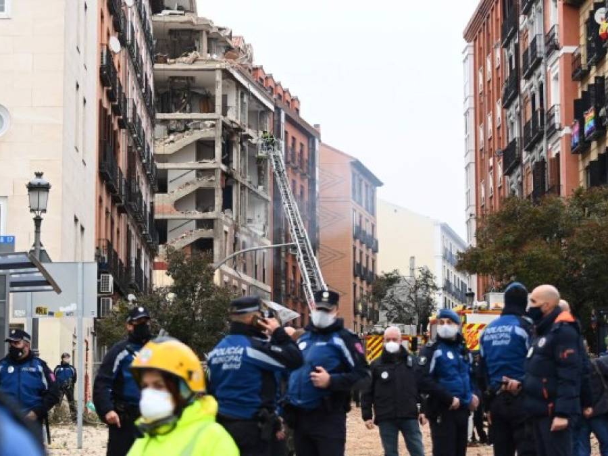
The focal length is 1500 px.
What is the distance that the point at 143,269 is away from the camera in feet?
220

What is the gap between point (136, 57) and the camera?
202ft

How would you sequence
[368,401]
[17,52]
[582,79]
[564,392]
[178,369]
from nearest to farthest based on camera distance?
[178,369]
[564,392]
[368,401]
[17,52]
[582,79]

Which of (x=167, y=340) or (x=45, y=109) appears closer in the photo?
(x=167, y=340)

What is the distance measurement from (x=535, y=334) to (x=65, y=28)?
2912cm

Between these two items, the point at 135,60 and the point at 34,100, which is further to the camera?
the point at 135,60

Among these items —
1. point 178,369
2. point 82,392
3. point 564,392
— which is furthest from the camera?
point 82,392

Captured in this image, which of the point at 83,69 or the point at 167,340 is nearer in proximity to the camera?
the point at 167,340

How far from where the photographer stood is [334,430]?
41.0 feet

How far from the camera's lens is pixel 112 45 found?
5175 cm

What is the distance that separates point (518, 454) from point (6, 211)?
26958 mm

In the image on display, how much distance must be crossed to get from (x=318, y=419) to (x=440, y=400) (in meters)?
2.81

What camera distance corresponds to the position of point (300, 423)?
1260 cm

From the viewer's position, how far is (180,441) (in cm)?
540

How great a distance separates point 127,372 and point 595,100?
140 feet

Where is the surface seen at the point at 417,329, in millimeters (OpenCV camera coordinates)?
(5993, 5335, 79071)

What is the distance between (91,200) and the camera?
1837 inches

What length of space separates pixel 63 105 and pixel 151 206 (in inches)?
1253

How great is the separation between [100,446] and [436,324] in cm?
1129

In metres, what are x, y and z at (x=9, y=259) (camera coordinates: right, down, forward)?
(-3.97, 0.42, 20.29)

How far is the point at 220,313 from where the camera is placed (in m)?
50.8

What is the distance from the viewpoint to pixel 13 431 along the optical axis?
247cm

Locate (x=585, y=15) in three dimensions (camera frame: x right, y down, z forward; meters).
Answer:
(10.86, -8.21, 57.90)
